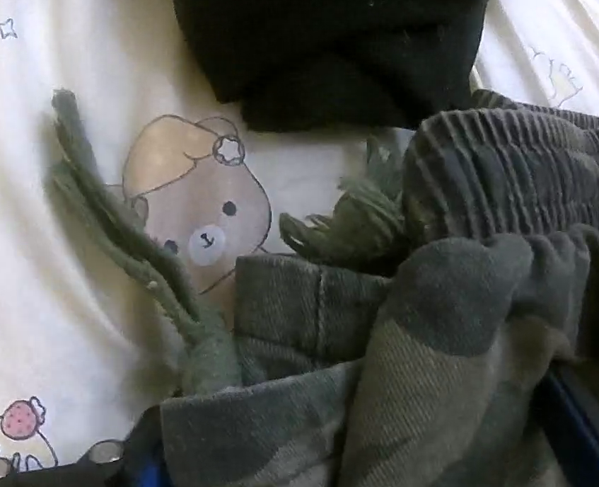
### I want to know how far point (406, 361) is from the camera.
7.8 cm

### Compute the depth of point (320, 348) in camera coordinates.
9.7 cm

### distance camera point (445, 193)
9.8 cm

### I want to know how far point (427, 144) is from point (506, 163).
2.2 cm

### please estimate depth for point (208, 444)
7.3 cm

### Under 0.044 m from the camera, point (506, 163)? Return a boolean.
false

